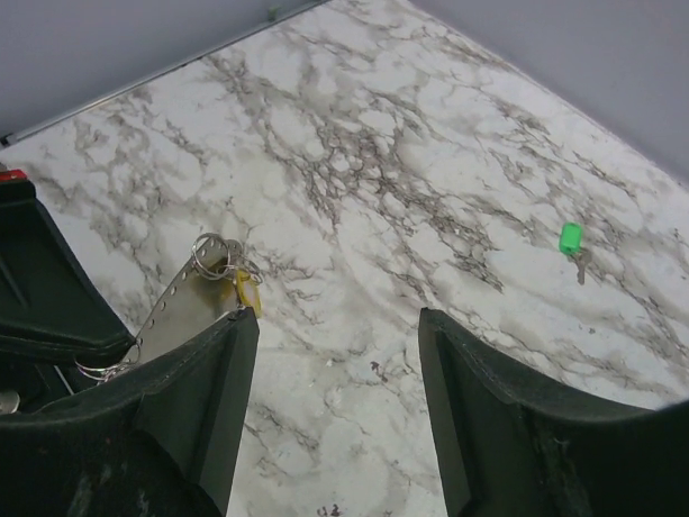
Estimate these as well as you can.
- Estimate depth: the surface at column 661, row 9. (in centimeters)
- 51.5 cm
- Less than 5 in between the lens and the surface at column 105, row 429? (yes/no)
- yes
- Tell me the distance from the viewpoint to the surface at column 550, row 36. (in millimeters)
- 636 mm
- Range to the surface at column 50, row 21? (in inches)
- 22.1 in
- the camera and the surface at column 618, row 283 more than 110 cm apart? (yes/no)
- no
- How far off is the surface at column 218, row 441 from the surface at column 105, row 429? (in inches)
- 2.0 in
